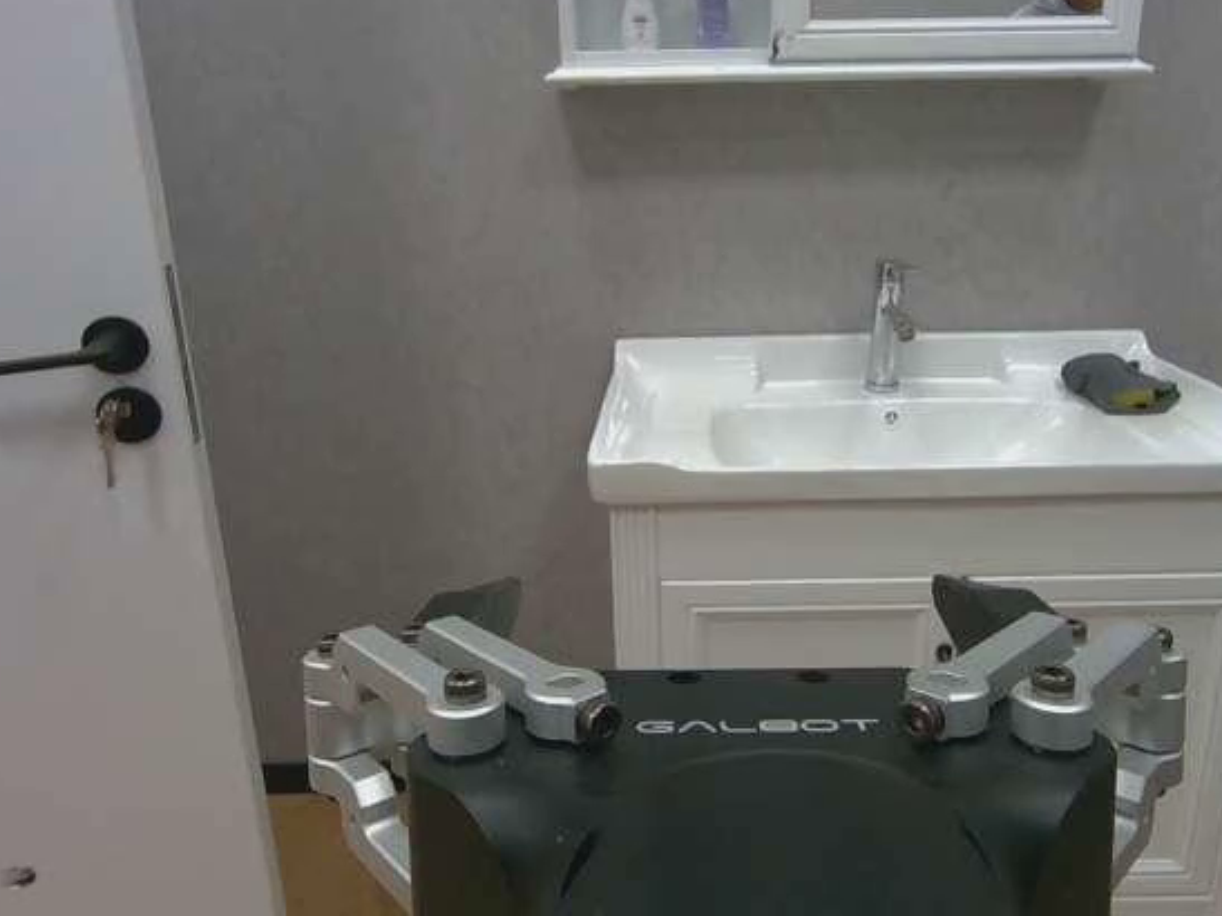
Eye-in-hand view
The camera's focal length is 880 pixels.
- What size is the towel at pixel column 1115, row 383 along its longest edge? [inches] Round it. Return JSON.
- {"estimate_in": 6}
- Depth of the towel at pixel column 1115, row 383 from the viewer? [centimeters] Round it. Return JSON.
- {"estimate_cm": 118}
